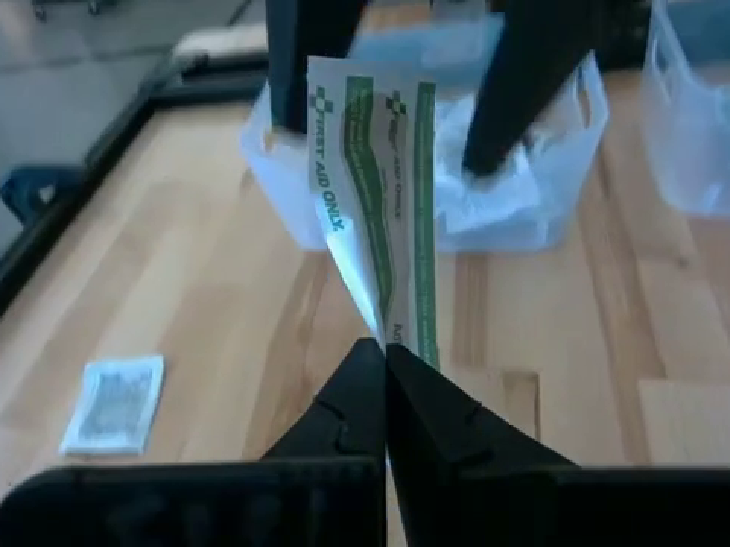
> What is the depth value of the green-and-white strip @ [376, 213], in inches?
Roughly 4.0 inches.
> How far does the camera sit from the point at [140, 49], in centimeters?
The point at [140, 49] sits about 287.7 centimeters away.
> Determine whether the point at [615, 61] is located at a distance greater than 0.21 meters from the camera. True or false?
true
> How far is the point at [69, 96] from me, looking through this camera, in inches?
Around 103.7 inches.
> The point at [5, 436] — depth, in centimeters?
Depth: 27.4 centimeters.
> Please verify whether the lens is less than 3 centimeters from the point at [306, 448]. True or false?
false
